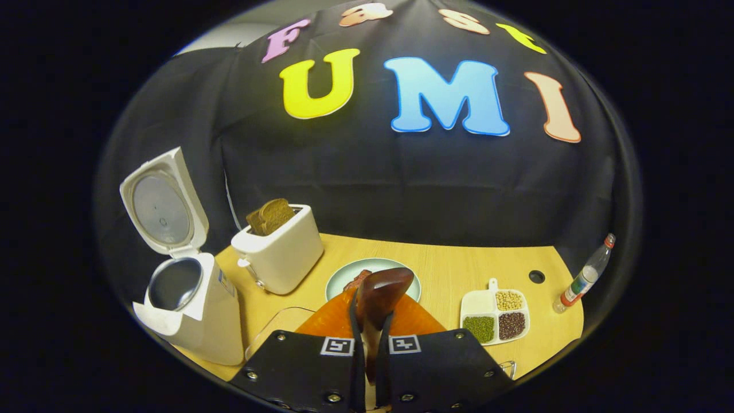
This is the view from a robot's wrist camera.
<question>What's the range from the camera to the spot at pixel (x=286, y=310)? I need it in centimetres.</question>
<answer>About 31.8 centimetres.</answer>
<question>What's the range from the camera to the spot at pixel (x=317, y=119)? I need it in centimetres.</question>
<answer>About 50.6 centimetres.</answer>
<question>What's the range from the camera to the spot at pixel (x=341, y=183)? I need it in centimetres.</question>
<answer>About 57.7 centimetres.</answer>
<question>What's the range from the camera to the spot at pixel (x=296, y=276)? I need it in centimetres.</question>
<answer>About 38.2 centimetres.</answer>
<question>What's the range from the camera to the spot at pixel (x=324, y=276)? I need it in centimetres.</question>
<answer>About 42.5 centimetres.</answer>
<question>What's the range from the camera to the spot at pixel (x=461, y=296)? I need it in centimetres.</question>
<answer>About 31.4 centimetres.</answer>
